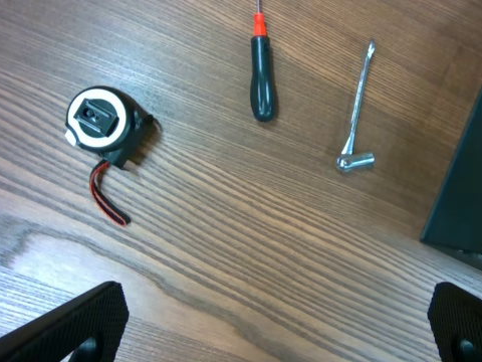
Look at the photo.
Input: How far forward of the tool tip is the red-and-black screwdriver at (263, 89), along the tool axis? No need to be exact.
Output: ~22 cm
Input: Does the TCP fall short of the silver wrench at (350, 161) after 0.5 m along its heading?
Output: no
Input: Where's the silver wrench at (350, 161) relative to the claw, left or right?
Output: right
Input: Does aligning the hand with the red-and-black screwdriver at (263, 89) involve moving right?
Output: no
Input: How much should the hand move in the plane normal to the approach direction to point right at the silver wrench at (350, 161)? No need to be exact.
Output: 7 cm right / 4 cm down
